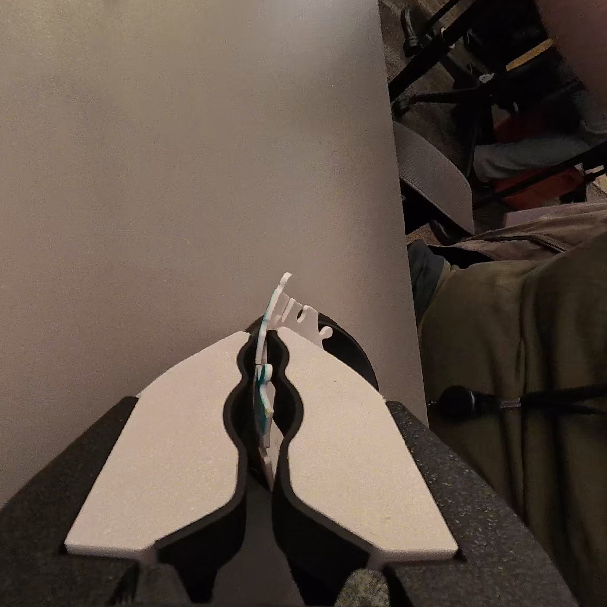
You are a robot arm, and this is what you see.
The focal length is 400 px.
dist pixel (159, 334) to pixel (232, 288)? In millimeters, please. Number only.
Answer: 42
dist pixel (184, 147) to pixel (201, 141)? In millimeters, please. Number only.
Answer: 11
dist pixel (49, 74) to pixel (82, 84)? In millimeters, please. Number only.
Answer: 11
Depth reading at pixel (232, 288)? In millimeters, please. Number only.
Answer: 178
what is distance of pixel (201, 141) to the camera
In millimeters, please. Number only.
Answer: 192
Which is the far one, pixel (360, 279) or pixel (159, 334)?
Answer: pixel (360, 279)
Estimate depth: pixel (184, 147). In millimeters, please. Number only.
Answer: 184
I need to know: is pixel (49, 74) over 300mm from the camera? (yes/no)
Answer: No.
